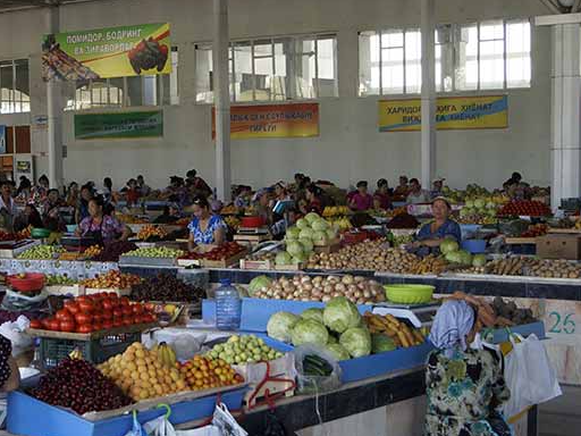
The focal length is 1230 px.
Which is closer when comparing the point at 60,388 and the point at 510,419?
the point at 60,388

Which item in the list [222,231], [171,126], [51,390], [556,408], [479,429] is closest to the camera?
[51,390]

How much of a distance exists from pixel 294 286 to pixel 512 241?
6491 mm

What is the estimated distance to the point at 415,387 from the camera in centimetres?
643

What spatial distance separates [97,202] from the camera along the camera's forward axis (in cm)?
1418

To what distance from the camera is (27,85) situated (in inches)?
1381

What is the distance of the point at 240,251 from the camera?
1249cm

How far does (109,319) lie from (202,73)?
24885 millimetres

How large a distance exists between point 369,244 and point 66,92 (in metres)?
23.2

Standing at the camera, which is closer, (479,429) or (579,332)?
(479,429)

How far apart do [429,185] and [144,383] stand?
20050 millimetres

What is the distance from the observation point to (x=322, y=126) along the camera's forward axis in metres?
30.2

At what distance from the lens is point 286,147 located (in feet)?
101

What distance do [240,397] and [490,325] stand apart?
6.56ft

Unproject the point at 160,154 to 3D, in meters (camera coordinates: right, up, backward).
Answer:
(-3.48, 1.69, -32.80)

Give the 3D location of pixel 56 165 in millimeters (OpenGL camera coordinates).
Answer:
(-5523, 1254, -28649)

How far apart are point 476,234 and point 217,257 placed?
14.3 ft

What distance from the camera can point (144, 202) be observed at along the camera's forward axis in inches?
1003

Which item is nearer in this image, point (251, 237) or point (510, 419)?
point (510, 419)

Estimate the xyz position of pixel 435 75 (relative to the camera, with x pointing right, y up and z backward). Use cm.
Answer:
(300, 296, -2605)

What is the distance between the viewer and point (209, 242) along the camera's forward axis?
12.9 metres

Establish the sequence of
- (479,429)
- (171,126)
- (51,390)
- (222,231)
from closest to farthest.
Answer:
(51,390), (479,429), (222,231), (171,126)

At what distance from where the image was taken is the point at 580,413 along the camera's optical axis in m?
9.53
